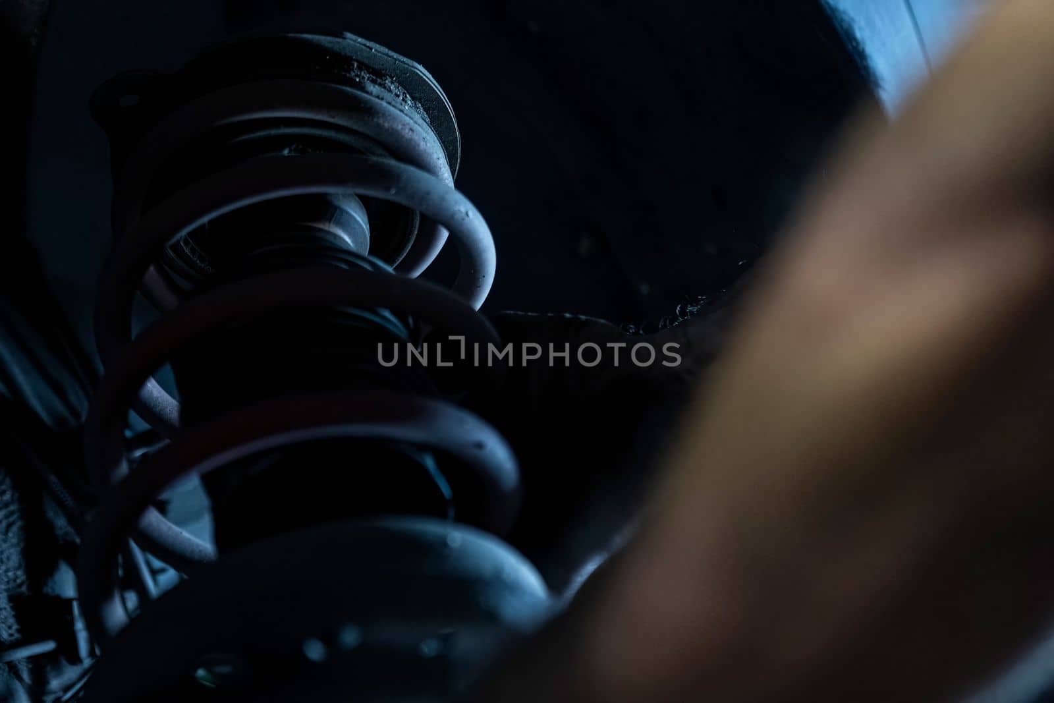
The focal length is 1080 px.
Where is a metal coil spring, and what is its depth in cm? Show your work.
Position in the image: (196, 315)
Opposite edges: (95, 636), (398, 96)
Size in the image = √((398 - 95)² + (636 - 96)²) = 619 px
Real size ≈ 24.0 cm
Depth = focal length · real size / size in the image = 1080 · 24.0 / 619 = 41.9 cm
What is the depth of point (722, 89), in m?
0.494
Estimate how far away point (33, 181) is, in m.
0.544
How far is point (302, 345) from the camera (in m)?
0.405
